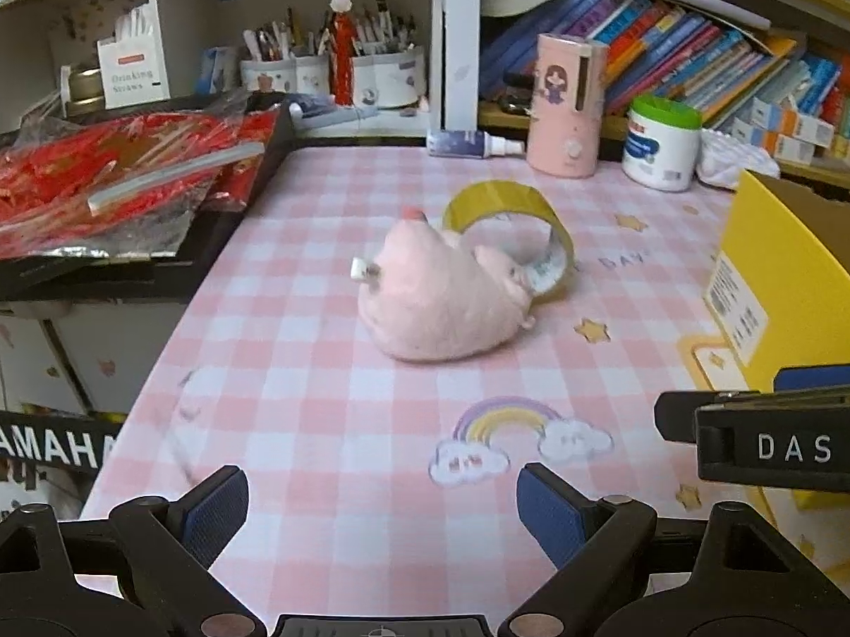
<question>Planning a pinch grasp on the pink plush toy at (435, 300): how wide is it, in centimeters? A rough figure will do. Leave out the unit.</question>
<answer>10</answer>
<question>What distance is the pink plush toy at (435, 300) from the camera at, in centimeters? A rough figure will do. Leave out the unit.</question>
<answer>29</answer>
